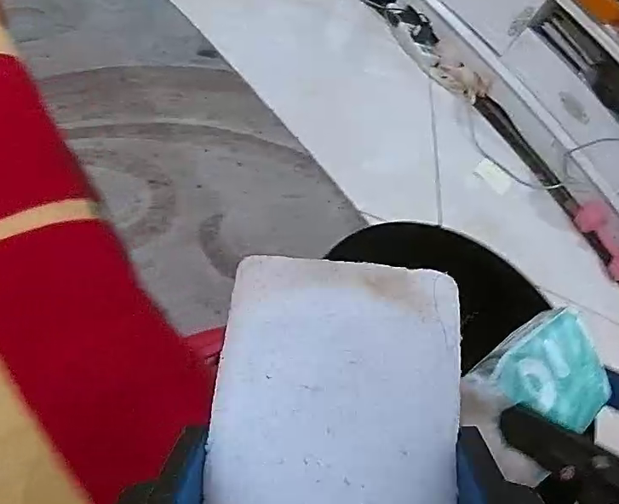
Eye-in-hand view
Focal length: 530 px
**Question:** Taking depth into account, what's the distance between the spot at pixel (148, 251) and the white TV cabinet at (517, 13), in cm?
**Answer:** 126.5 cm

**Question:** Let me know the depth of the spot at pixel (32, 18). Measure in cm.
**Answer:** 101.1 cm

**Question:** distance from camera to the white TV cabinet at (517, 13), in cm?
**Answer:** 137.5 cm

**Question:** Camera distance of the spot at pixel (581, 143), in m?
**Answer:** 1.363 m

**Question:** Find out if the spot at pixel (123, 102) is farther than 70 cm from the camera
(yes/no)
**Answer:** yes

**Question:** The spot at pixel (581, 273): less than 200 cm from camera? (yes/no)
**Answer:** yes

